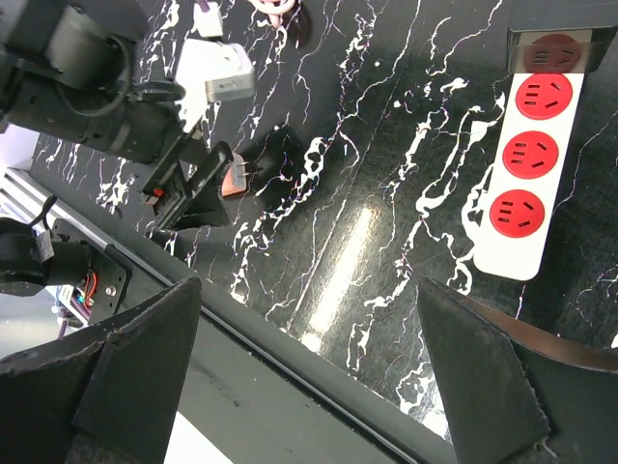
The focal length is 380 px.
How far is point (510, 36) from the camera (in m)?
0.24
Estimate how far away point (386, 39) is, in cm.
37.0
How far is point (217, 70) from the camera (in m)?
0.29
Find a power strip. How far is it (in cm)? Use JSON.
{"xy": [519, 198], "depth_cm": 28.0}
